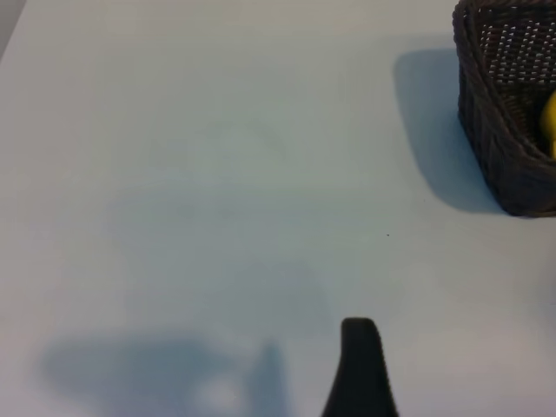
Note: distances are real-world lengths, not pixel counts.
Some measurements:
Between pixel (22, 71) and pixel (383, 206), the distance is 32.1 centimeters.
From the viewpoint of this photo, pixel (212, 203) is 32.0 centimeters away.
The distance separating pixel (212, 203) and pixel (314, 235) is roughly 7.6 centimeters.
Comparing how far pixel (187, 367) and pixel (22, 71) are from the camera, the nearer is pixel (187, 367).
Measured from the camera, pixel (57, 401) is 24.5 centimeters away.
